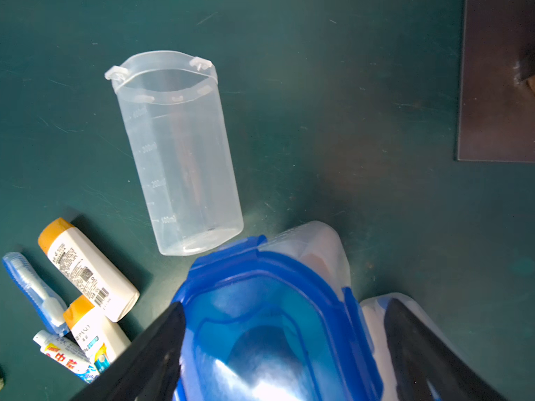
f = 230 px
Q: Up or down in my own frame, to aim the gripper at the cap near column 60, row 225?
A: down
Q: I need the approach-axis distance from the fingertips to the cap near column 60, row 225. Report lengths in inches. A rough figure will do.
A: 5
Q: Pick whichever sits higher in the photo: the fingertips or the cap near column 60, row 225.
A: the cap near column 60, row 225
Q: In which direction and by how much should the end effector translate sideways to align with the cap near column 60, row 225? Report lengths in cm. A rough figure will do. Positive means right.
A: -23
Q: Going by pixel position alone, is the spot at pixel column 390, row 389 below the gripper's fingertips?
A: yes
